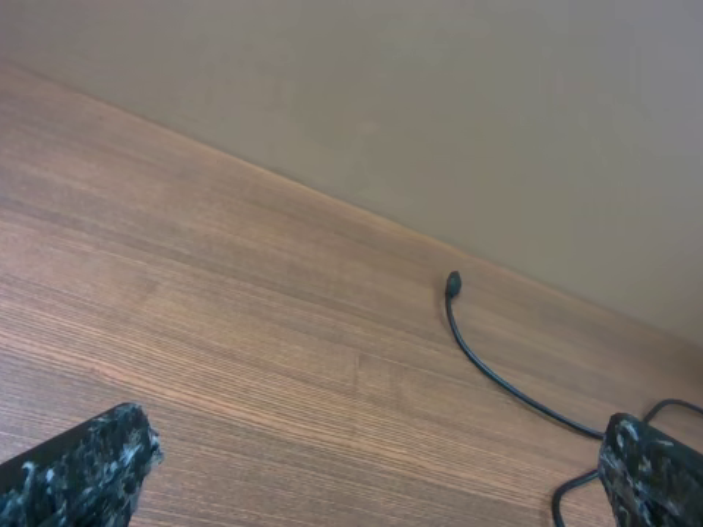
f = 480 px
Seen from the camera, the spot at pixel column 283, row 95 lies at a depth of 57.0 centimetres.
For the spot at pixel column 51, row 362 versus the spot at pixel column 410, row 407, closer to the camera is the spot at pixel column 51, row 362.
Between the spot at pixel column 112, row 352 and the spot at pixel column 662, row 176, the one that comes first in depth is the spot at pixel column 112, row 352.
Seen from the camera, the spot at pixel column 103, row 113 lies at a depth of 55.4 centimetres.
